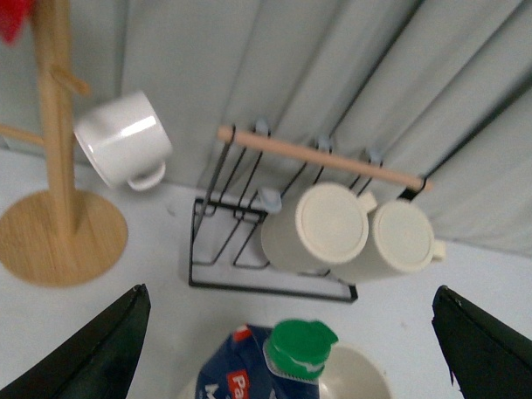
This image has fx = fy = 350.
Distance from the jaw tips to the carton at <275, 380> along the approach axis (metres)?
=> 0.025 m
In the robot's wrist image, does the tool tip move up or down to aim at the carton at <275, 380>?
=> down
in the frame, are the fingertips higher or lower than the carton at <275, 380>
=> higher
